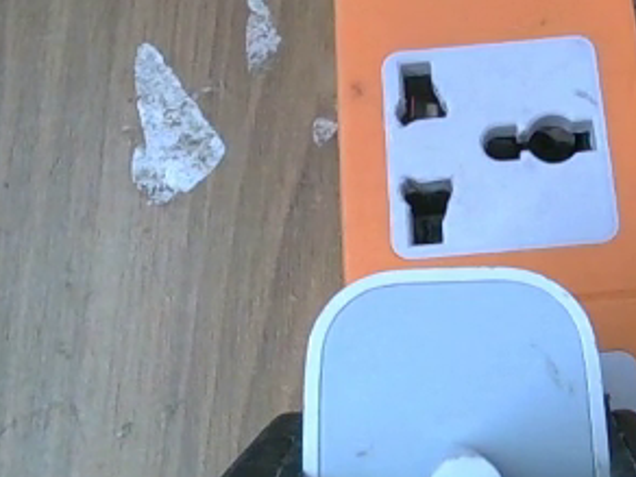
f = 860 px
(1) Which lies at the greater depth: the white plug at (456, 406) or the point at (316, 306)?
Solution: the point at (316, 306)
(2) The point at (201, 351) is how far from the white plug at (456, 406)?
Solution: 8.9 cm
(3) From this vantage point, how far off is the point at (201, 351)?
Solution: 16.0 cm
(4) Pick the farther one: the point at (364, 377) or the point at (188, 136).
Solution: the point at (188, 136)
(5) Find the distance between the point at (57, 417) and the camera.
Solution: 16.2 cm
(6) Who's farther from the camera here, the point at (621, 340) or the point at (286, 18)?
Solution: the point at (286, 18)
